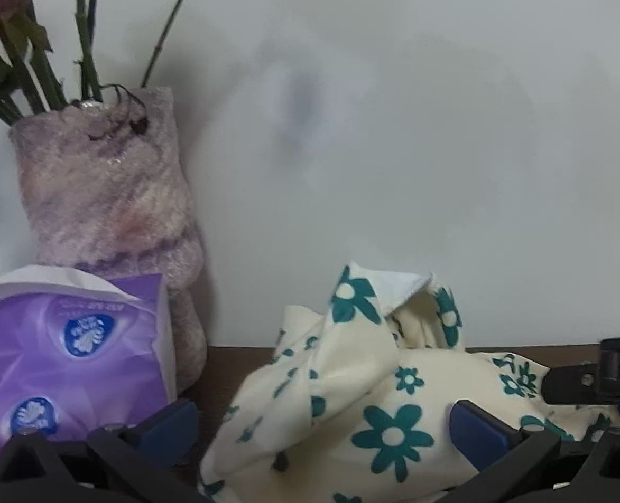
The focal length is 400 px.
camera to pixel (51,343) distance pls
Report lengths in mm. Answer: 149 millimeters
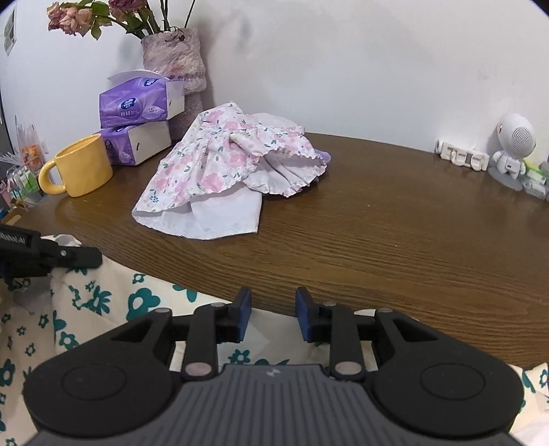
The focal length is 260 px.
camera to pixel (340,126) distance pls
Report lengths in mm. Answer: 467 millimeters
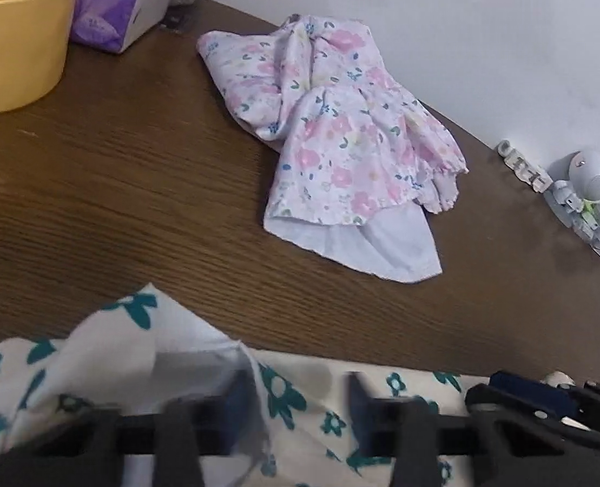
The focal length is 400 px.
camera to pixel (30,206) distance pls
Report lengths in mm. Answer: 168 millimeters
